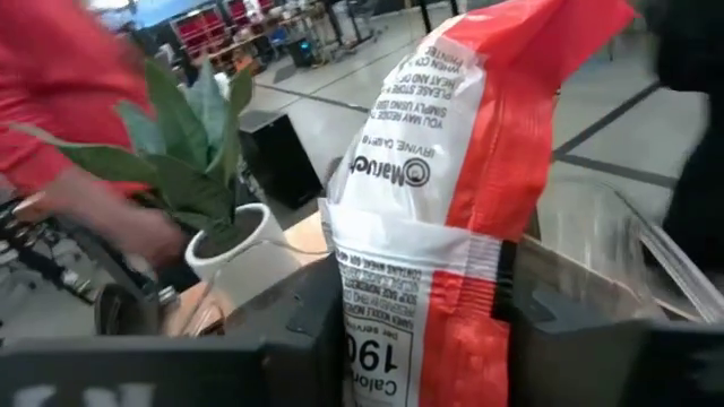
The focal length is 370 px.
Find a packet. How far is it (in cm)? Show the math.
Pixel: (436, 185)
Endpoints: (345, 155), (530, 216)
Apparent span = √((530 − 345)² + (216 − 155)²) = 195 px
Real span ≈ 4.2 cm
Distance from the camera = focal length × real span ÷ apparent span = 370 × 4.2 ÷ 195 = 8.0 cm
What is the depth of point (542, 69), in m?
0.078
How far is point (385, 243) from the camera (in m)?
0.075
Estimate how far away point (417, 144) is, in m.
0.075
